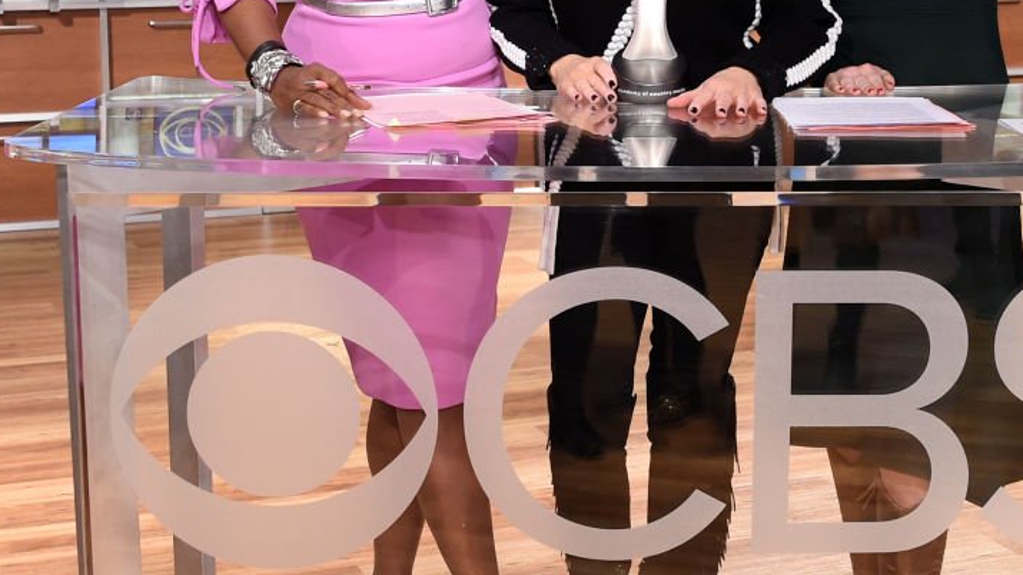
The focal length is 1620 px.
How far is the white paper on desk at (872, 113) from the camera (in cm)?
182.7
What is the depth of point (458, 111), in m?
1.799
